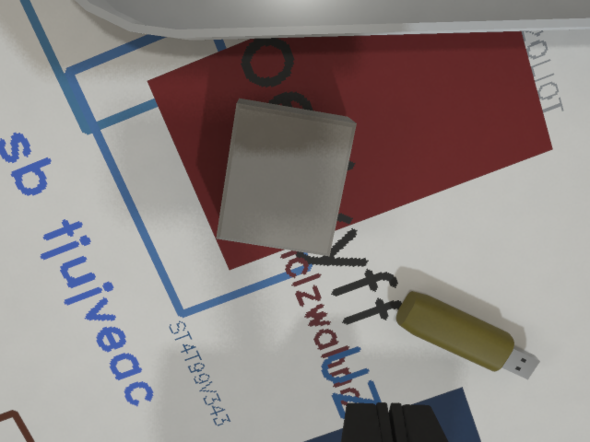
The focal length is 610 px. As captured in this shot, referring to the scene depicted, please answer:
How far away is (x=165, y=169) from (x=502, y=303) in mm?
127

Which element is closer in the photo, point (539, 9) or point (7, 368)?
point (539, 9)

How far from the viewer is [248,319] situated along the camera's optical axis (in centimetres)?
21.8

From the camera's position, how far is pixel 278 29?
0.16 m

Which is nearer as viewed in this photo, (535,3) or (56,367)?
(535,3)

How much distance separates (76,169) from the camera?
20.1 centimetres

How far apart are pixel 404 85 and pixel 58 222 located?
0.12 metres

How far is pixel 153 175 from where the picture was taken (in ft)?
0.67

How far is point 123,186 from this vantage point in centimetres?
20.3

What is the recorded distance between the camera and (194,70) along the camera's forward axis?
19.4 cm

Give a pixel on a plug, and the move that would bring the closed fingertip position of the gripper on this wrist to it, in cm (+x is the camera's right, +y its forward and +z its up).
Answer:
[464,335], offset (3.8, 7.7, 0.6)

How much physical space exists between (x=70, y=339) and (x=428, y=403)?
133 mm

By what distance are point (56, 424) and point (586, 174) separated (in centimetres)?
20.8

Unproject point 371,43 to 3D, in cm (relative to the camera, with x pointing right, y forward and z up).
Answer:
(2.4, 19.5, 5.6)

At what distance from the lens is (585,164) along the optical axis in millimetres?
209

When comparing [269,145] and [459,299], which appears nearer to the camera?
[269,145]

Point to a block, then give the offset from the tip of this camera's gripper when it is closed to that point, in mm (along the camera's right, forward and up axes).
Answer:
(285, 177), offset (-22, 49, 58)

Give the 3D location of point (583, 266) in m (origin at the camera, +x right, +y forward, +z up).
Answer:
(0.101, 0.219, -0.016)

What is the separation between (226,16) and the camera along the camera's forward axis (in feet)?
0.62
